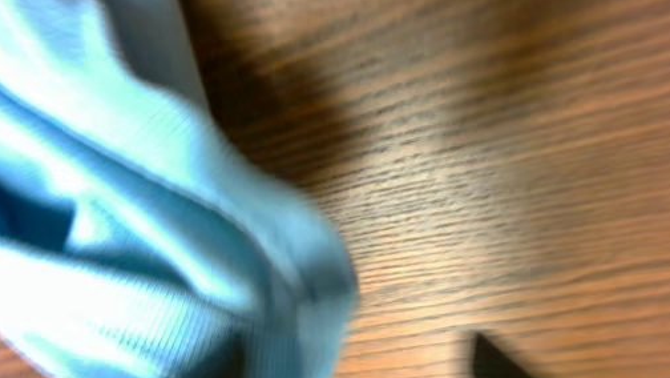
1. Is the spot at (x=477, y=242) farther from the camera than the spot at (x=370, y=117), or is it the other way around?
The spot at (x=477, y=242)
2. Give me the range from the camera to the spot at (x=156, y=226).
Approximately 0.106m
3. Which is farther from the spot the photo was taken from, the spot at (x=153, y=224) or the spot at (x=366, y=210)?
The spot at (x=366, y=210)
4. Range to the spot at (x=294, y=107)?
Approximately 0.116m
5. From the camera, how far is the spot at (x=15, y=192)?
Approximately 0.121m
